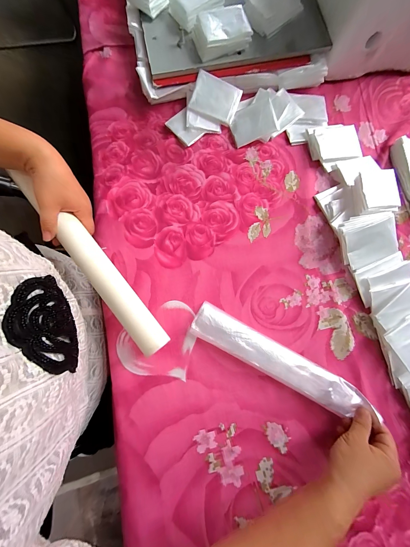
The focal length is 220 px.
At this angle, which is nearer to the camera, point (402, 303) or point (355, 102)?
point (402, 303)

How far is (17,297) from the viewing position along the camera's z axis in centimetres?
20.3

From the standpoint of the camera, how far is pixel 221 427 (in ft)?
1.07

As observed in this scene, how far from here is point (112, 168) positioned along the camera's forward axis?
16.04 inches

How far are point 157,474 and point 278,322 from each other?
0.28m

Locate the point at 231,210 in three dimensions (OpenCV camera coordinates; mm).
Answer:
(47, -113, 397)

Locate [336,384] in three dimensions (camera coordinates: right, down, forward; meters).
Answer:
(0.190, 0.161, 0.318)

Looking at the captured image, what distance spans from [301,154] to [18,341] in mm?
511

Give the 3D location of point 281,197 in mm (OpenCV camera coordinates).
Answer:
(140, -139, 405)

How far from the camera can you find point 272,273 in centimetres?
37.5

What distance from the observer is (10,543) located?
0.494 ft

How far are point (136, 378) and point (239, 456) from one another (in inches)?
7.34

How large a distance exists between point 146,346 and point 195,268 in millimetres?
148

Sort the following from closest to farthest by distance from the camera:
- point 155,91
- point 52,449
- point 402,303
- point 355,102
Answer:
point 52,449, point 402,303, point 155,91, point 355,102

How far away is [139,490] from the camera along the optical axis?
308mm

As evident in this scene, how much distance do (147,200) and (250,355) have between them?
312 millimetres

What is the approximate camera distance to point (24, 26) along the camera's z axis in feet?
4.25

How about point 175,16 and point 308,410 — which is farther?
point 175,16

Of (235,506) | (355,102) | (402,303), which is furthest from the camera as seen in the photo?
(355,102)

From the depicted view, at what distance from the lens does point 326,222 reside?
0.40 meters

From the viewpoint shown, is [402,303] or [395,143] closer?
[402,303]

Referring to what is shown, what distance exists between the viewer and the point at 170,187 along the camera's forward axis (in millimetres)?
402

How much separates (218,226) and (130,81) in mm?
354
